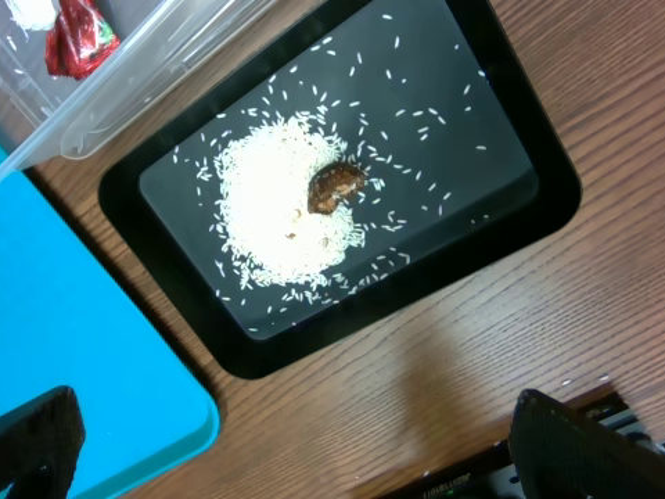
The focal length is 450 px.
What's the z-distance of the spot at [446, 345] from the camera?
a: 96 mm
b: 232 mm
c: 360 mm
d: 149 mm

c: 360 mm

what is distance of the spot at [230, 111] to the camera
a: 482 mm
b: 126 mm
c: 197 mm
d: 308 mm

d: 308 mm

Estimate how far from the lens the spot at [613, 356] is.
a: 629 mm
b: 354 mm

b: 354 mm

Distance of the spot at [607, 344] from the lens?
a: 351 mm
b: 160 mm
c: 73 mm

a: 351 mm

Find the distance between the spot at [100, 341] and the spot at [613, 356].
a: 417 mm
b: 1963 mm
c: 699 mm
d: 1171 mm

a: 417 mm

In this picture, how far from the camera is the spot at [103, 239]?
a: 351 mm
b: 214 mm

a: 351 mm

